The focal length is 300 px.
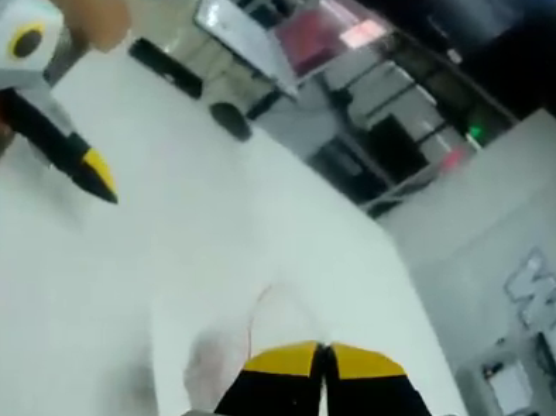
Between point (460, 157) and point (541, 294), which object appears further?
point (460, 157)

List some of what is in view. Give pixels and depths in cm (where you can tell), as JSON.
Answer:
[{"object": "bag", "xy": [247, 341], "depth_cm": 30.7}, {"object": "table", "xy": [57, 320]}]

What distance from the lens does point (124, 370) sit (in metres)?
0.188

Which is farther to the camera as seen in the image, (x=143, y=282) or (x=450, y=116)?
(x=450, y=116)

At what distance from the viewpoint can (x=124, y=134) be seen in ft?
1.092

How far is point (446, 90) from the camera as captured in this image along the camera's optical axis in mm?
3310

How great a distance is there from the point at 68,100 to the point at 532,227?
3.101 m

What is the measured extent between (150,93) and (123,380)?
1.303ft

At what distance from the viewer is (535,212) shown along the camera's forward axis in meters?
2.015

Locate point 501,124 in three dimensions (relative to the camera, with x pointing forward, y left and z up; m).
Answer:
(2.717, -2.607, 0.996)

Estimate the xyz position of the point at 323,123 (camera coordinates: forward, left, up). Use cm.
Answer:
(231.7, -35.9, 67.9)

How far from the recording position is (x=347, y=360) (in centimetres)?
9.1

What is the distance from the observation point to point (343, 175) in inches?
103.58

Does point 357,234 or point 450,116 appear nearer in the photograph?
point 357,234

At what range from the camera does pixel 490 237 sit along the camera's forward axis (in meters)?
2.244

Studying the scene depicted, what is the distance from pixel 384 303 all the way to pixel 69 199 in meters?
0.697

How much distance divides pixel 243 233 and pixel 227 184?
0.290 feet

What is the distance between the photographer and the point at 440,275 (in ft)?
7.982
